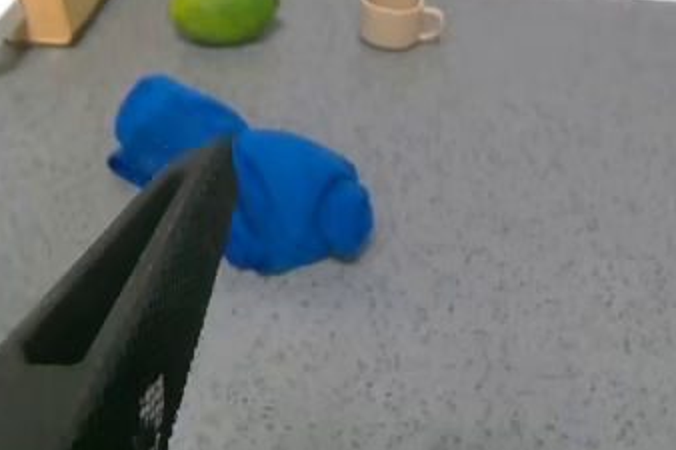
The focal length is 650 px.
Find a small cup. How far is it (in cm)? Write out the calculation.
Position in the image: (395, 9)
Opposite edges: (363, 16), (443, 16)
Size in pixels = 443 − 363 = 80 px
True size ≈ 7.0 cm
Distance from the camera = focal length × true size / size in pixels = 650 × 7.0 / 80 = 56.9 cm
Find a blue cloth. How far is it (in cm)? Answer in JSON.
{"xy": [301, 209], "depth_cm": 35.0}
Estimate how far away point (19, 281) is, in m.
0.34
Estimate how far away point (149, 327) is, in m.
0.08
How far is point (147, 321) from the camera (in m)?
0.08
